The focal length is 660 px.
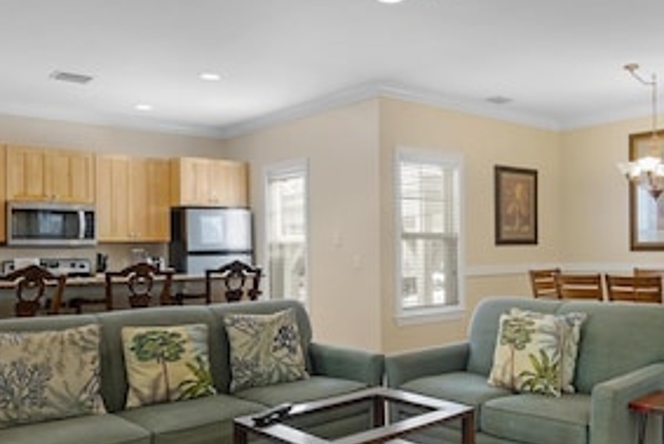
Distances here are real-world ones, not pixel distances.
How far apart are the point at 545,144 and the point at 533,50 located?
2537mm

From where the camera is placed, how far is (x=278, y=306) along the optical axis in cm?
398

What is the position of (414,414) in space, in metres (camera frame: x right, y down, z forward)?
(0.35, 0.80, 2.69)

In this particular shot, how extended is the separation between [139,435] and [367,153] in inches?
140

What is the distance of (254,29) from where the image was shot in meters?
4.56

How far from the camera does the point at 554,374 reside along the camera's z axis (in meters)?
3.03

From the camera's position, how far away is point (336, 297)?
622 centimetres

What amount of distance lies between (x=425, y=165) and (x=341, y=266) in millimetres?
1219

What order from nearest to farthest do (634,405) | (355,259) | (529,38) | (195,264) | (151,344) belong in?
1. (634,405)
2. (151,344)
3. (529,38)
4. (355,259)
5. (195,264)

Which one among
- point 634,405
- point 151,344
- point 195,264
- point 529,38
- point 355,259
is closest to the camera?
point 634,405

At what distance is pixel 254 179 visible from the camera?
24.8 feet

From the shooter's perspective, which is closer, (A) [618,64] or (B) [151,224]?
(A) [618,64]

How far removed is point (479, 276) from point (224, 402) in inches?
149

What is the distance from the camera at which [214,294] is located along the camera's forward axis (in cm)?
556

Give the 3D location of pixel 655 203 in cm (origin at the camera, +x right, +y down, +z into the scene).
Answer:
(327, -19, 625)

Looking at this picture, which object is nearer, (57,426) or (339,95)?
(57,426)

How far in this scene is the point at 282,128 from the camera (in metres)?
7.08

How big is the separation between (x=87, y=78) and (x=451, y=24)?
10.4ft

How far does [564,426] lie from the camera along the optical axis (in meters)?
2.67

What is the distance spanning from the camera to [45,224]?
6.69 m

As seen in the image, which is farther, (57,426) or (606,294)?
(606,294)

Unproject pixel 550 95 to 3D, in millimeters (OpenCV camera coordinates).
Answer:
(2097, -1200, 6136)

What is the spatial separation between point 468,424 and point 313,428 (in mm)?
1154
